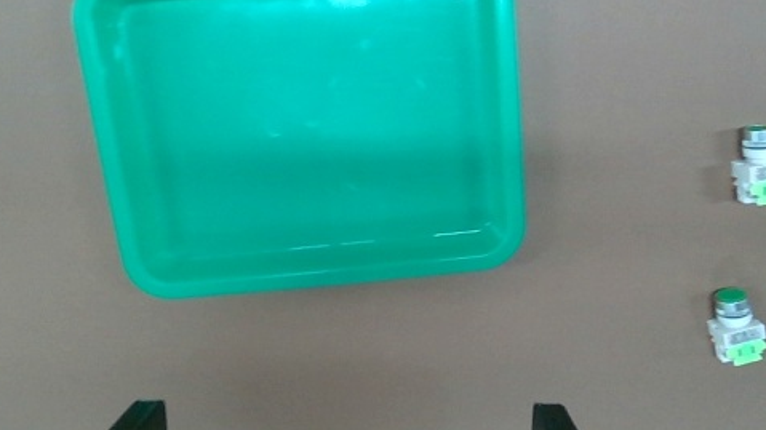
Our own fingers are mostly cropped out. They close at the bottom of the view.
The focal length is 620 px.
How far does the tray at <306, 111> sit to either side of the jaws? Left: 5.9 centimetres
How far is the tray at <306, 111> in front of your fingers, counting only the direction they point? Roughly 35.5 centimetres
